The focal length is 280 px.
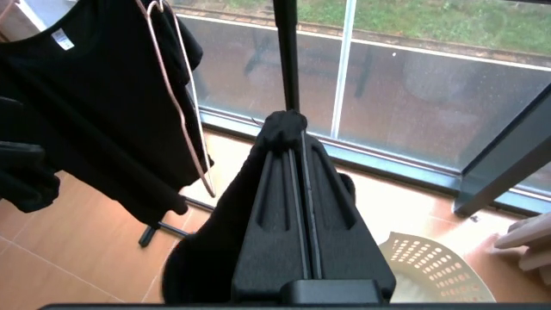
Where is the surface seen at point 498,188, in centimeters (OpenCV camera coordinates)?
(74.8, 10.1, 90.8)

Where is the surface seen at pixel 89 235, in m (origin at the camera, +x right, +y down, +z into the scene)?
(-0.941, 0.396, 1.395)

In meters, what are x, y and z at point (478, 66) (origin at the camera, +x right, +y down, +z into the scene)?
(0.603, -0.269, 0.801)

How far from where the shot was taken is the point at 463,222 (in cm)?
115.7

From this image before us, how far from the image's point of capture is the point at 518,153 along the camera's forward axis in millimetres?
783

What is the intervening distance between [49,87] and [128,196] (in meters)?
0.373

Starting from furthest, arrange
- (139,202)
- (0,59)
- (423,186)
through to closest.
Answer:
1. (423,186)
2. (139,202)
3. (0,59)

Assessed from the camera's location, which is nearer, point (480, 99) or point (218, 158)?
point (480, 99)

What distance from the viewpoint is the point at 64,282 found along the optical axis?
50.83 inches

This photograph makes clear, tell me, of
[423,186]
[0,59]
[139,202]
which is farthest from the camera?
[423,186]

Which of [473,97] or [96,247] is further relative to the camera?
[96,247]

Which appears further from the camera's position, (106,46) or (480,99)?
(480,99)

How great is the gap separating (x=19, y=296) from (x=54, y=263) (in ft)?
0.607

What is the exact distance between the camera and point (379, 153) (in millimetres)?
1320

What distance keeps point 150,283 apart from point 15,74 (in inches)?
40.24

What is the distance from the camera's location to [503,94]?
83.2 centimetres

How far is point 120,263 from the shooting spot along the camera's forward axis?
1.304 metres

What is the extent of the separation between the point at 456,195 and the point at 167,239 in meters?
1.328

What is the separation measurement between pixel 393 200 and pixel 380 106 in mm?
431

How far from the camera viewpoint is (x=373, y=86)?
3.392 feet

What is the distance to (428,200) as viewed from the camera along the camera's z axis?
48.12 inches

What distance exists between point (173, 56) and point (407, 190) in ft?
3.614

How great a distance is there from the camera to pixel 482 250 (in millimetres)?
1112
